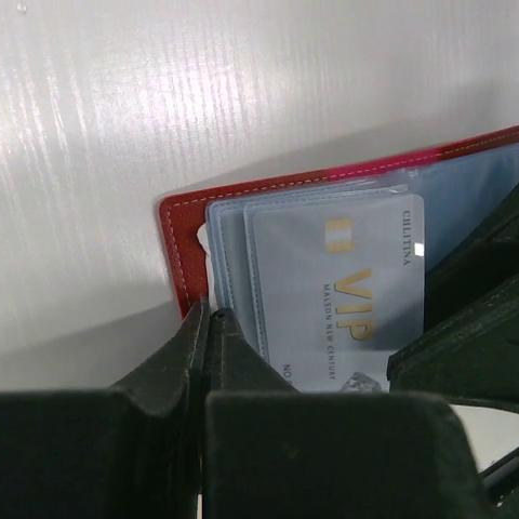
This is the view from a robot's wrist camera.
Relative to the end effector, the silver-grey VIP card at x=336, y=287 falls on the right.
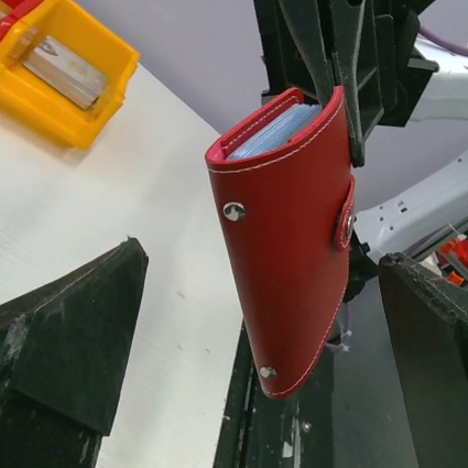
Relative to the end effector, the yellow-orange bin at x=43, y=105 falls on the left.
